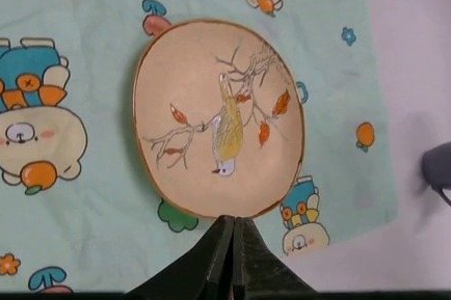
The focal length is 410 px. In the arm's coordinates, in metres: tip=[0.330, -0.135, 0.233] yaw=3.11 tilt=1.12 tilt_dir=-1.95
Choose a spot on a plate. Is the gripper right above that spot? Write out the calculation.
Plate: pixel (219, 115)
Spot straight below the gripper: (85, 226)
Error right in the picture: about 0.122 m
Error up in the picture: about 0.110 m
Picture right, in the arm's axes = (cos(yaw), sin(yaw)) = (cos(3.11), sin(3.11)) = (-1.000, 0.032)
Picture up, in the arm's axes = (-sin(yaw), cos(yaw)) = (-0.032, -1.000)
Move = error right * picture right + error up * picture up = 0.122 * (-1.000, 0.032) + 0.110 * (-0.032, -1.000) = (-0.126, -0.106) m
New position = tip + move = (0.330, -0.135) + (-0.126, -0.106) = (0.204, -0.241) m
Length of the move = sqrt((-0.126)^2 + (-0.106)^2) = 0.165 m
Lined up (within 0.02 m)? 0.165 >= 0.02, so no
